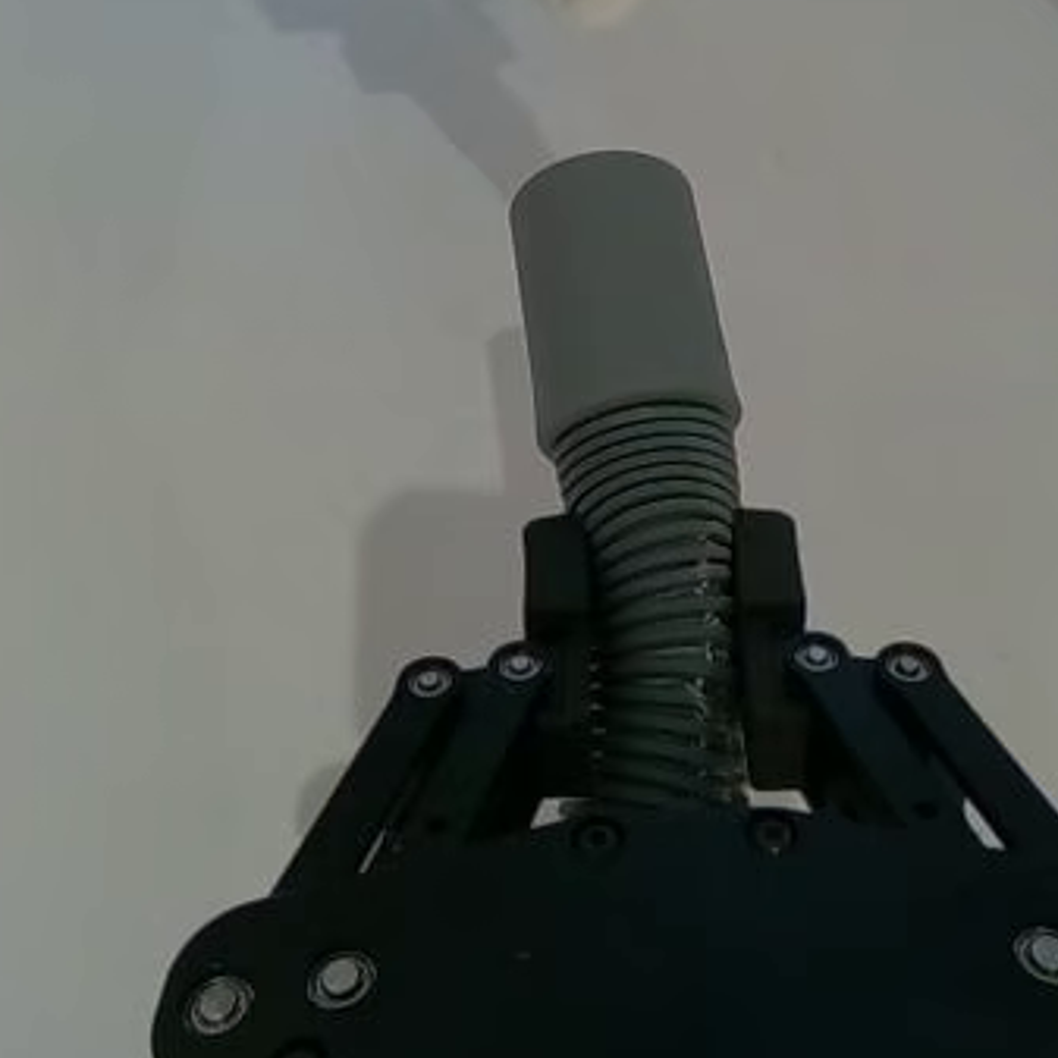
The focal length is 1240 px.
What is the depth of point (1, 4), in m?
0.323
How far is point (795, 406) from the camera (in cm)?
33.8
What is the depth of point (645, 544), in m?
0.163
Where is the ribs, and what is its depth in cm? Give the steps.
Pixel: (663, 541)
Edge pixels: (562, 493), (736, 470)
Size in the image = √((736 − 562)² + (493 − 470)²) = 176 px
Actual size ≈ 2.4 cm
Distance from the camera = focal length × actual size ÷ size in the image = 1240 × 2.4 ÷ 176 = 16.9 cm
